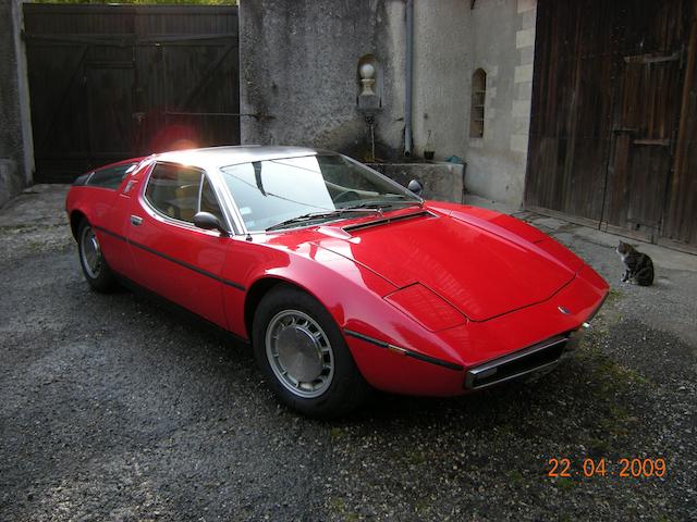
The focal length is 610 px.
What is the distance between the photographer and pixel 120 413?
3.27m

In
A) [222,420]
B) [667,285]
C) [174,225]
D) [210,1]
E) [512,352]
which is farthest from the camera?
[210,1]

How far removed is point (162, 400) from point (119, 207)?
71.6 inches

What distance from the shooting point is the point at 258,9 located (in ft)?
29.7

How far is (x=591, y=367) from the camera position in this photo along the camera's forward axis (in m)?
3.65

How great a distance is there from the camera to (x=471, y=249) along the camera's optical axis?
10.9 ft

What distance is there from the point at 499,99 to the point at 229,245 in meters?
6.67

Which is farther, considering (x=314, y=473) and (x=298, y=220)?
(x=298, y=220)

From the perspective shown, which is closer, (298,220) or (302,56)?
(298,220)

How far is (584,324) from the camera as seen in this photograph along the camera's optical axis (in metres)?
2.96

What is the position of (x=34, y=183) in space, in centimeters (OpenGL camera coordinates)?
(-521, 129, -1006)

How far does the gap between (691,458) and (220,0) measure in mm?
19890

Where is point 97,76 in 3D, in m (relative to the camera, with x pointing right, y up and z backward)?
(-4.09, 3.01, -9.88)

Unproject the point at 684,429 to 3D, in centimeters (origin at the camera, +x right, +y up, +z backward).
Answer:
(165, -82, -297)

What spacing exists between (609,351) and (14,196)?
8874 millimetres

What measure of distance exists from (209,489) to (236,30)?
8.58 m

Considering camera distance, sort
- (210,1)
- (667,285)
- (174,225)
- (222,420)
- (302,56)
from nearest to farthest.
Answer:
1. (222,420)
2. (174,225)
3. (667,285)
4. (302,56)
5. (210,1)

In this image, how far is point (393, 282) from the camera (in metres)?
2.86

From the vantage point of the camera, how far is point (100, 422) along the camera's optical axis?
3184mm

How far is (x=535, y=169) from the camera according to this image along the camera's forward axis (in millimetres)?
8328

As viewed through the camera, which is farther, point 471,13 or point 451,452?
point 471,13

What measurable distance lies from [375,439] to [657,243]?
488cm

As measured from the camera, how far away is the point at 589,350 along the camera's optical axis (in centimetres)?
390
